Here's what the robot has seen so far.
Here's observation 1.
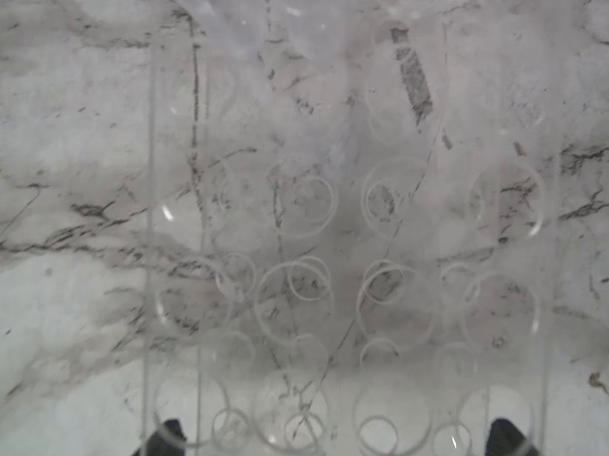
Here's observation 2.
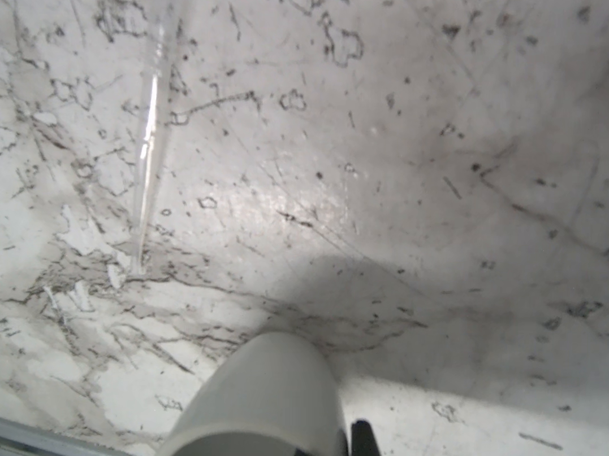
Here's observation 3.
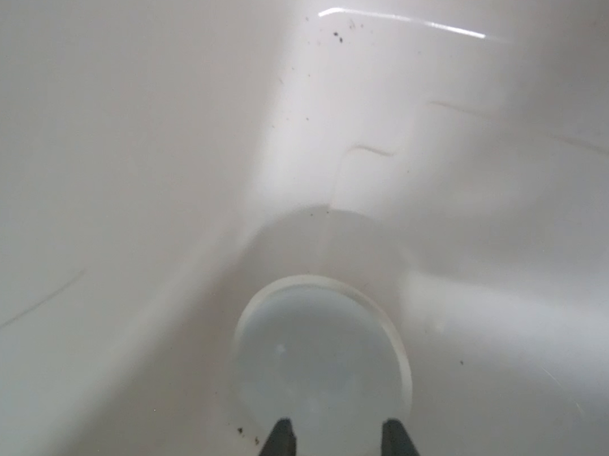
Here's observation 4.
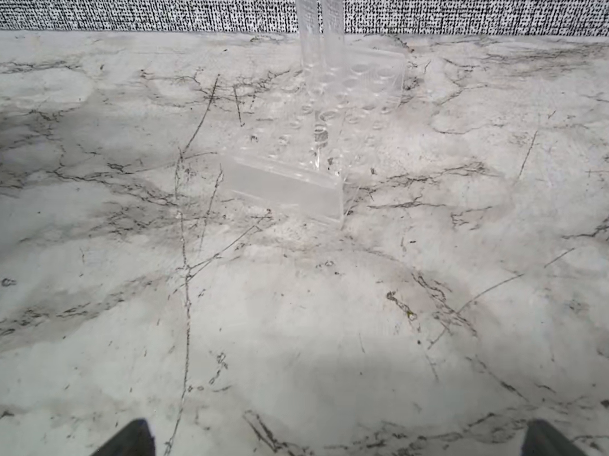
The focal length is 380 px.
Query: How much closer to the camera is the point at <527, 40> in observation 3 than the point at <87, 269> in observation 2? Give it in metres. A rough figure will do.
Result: 0.02 meters.
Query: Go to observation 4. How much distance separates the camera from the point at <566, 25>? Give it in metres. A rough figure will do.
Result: 0.37 meters.
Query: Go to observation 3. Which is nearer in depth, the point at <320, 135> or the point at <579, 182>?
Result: The point at <579, 182>.
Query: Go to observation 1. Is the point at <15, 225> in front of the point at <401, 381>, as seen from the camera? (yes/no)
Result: No.
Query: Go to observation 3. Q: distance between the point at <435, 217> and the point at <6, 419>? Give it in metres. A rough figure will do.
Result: 0.13 meters.
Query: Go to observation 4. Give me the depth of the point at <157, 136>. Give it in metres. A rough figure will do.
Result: 0.30 meters.
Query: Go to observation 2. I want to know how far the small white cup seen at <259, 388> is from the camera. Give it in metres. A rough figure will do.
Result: 0.09 meters.
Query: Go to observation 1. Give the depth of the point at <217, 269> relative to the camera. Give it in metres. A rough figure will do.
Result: 0.16 meters.
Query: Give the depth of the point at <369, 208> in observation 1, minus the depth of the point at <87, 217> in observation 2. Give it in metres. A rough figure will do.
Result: 0.03 meters.
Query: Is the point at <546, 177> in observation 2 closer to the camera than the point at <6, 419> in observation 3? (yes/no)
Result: Yes.
